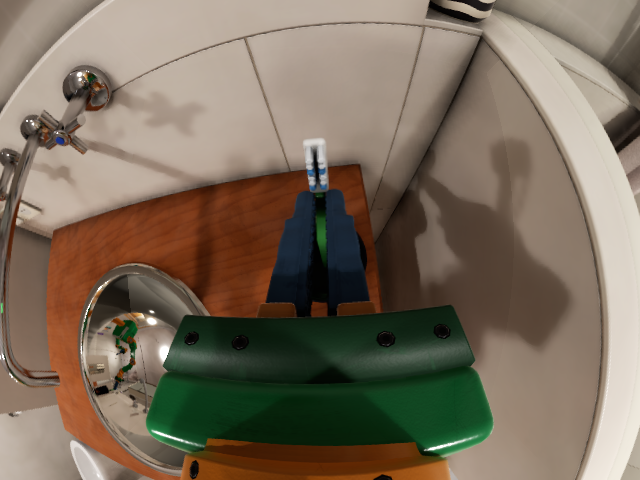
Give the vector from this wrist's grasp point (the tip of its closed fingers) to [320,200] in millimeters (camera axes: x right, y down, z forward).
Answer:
(0, 1, -8)

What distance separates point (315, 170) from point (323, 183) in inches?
0.43

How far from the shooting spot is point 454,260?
295 mm

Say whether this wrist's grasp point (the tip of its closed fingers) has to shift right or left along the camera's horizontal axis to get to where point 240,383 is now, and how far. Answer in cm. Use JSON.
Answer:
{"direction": "left", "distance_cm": 1.9}

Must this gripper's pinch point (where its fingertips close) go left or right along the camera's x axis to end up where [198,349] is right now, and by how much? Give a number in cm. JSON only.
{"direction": "left", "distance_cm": 3.3}

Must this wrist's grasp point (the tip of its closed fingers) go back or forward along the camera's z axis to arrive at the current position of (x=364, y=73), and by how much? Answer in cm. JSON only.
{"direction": "forward", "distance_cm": 3.1}

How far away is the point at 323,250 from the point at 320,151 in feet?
0.411

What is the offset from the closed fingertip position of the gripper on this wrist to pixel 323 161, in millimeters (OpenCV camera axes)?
(1, -12, -50)

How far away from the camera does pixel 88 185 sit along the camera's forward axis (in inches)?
11.09

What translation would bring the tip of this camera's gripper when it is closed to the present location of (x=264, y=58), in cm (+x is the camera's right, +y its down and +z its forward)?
(-4.9, -13.2, 0.4)

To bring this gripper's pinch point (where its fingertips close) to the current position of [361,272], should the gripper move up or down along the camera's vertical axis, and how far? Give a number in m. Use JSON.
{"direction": "down", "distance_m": 0.039}

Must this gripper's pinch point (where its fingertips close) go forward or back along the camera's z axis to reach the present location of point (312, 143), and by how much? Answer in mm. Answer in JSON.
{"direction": "back", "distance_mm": 48}

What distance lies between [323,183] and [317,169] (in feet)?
0.034

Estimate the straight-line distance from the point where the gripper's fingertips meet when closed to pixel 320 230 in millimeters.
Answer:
34

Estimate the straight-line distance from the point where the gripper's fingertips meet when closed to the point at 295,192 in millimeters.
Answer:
194

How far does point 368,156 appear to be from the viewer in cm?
34.4

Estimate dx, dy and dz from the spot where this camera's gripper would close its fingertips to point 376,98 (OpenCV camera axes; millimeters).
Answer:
(60, -126, 65)

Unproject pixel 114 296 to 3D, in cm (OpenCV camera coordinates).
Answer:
(-40.9, 11.2, 36.2)

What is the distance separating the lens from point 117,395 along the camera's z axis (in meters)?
0.328

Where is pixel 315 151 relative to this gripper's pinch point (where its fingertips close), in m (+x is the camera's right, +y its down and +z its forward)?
(-0.003, -0.020, -0.043)
